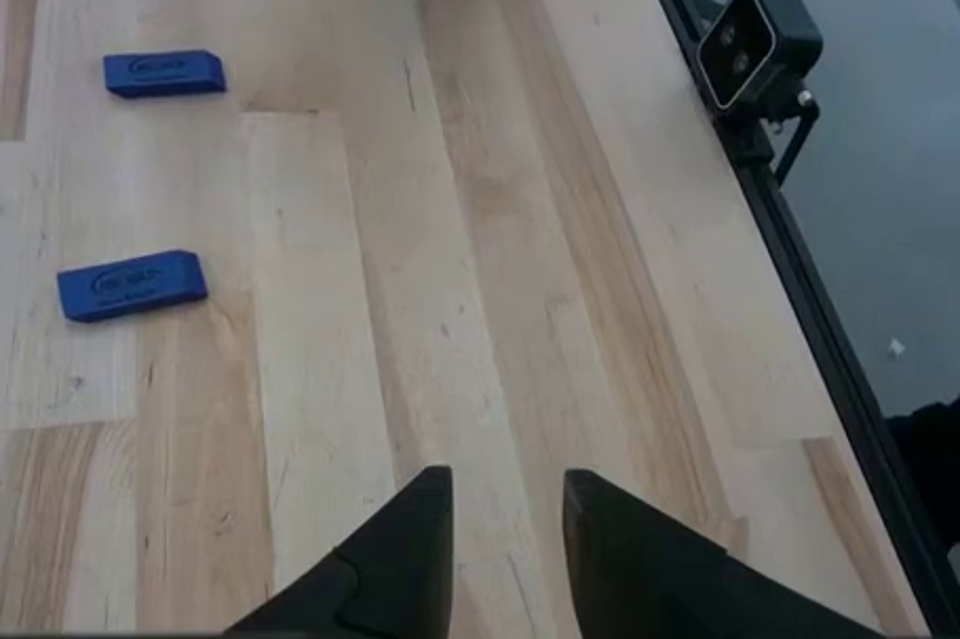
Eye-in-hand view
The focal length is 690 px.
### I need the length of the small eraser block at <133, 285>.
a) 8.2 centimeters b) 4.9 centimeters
b) 4.9 centimeters

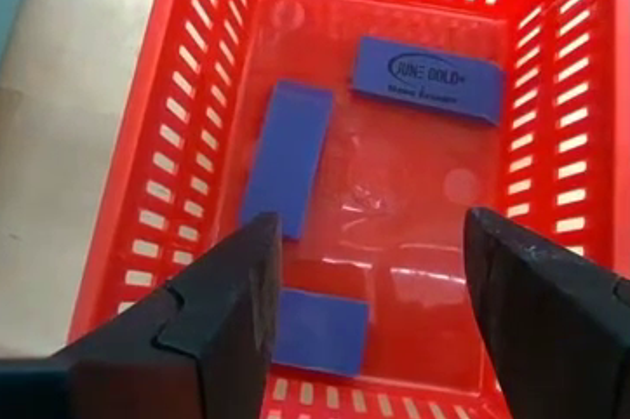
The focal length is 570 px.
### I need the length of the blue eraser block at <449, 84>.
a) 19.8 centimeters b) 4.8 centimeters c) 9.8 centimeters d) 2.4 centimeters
b) 4.8 centimeters

